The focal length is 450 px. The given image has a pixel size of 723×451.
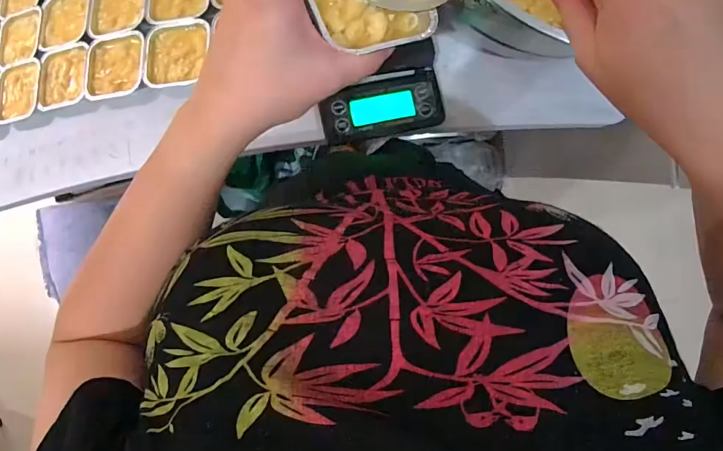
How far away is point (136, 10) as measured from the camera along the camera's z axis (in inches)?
16.73

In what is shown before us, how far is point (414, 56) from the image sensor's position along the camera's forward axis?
452mm

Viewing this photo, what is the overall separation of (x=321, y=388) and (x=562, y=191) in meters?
1.186

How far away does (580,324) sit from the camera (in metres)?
0.175

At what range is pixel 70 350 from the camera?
9.28 inches

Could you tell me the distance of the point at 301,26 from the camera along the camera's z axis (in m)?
0.212

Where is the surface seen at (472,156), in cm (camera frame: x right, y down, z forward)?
(25.4, -16.2, 101.1)

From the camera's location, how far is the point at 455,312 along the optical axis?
182mm

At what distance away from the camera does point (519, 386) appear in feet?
0.520

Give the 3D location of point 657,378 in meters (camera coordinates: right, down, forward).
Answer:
(0.131, 0.065, 0.158)

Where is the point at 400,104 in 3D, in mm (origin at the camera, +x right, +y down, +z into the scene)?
(39, -129, 462)

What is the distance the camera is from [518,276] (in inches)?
7.47

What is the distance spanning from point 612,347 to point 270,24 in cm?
22.0

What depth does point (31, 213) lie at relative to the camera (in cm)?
111.9
